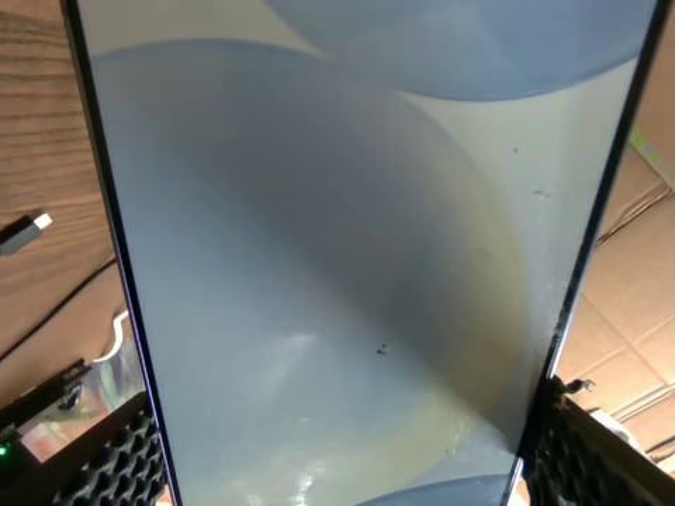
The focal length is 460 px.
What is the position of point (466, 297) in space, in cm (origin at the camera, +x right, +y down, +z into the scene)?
(2.1, 0.7, 7.6)

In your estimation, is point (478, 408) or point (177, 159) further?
point (478, 408)

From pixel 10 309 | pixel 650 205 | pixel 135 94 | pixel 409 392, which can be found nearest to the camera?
pixel 135 94

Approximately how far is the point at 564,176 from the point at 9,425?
594mm

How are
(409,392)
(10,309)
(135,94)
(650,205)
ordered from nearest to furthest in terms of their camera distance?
(135,94)
(409,392)
(10,309)
(650,205)

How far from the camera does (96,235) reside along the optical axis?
31.3cm

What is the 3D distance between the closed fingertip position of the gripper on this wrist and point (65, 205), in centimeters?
22.1

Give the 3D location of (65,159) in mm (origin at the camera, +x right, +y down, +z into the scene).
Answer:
(-130, -45, 214)

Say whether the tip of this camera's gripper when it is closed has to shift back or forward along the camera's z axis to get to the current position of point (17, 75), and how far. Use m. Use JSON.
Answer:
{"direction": "forward", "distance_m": 0.058}

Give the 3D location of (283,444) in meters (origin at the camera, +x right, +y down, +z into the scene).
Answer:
(-0.011, 0.037, 0.089)

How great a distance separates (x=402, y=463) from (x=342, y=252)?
0.160 ft

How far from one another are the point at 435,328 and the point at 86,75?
0.06 meters

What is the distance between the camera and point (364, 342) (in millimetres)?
79

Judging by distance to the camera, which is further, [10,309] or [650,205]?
[650,205]

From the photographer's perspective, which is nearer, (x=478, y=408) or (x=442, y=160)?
(x=442, y=160)

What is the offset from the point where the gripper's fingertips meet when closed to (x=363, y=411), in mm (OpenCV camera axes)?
(8, -4, -9)

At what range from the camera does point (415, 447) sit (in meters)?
0.09

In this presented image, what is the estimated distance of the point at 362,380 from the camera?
3.25 inches

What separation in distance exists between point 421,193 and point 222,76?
0.03 m

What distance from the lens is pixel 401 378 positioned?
8.3 centimetres

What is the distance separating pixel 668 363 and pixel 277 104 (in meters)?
1.01

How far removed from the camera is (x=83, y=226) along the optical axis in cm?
28.7

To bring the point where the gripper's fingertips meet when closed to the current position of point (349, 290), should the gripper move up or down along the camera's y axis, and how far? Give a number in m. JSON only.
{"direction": "up", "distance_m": 0.028}

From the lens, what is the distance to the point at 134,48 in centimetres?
5.7

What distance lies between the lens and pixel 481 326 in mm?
78

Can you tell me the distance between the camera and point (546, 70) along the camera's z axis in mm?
61
